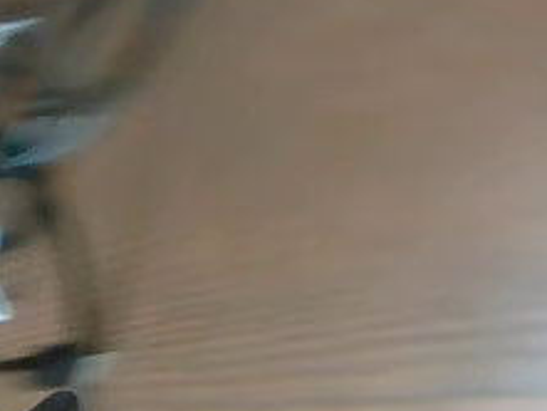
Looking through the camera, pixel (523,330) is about 197 mm away.
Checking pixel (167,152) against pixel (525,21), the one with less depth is pixel (525,21).
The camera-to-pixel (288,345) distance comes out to 247 mm.
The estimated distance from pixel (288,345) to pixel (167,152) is 77 mm.
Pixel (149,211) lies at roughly 281 mm from the camera.
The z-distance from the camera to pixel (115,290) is 298 mm.
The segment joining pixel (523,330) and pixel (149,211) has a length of 137 mm.
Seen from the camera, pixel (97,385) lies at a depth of 312 mm.
